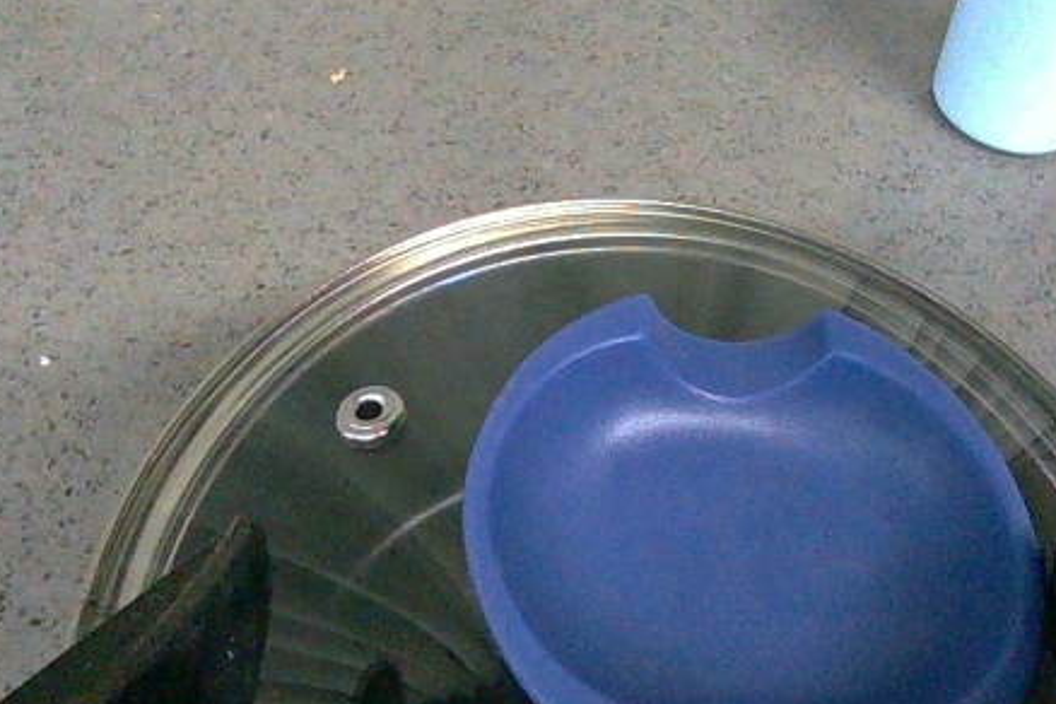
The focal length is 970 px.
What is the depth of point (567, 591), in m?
0.098
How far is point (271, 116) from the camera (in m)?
0.322
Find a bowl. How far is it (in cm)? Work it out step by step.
Location: (758, 570)
Endpoints: (467, 540), (1040, 565)
Apparent span = √((1040 - 467)² + (565 - 540)²) = 574 px
True span ≈ 5.8 cm
Depth = focal length · true span / apparent span = 970 · 5.8 / 574 = 9.8 cm
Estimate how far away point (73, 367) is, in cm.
25.5
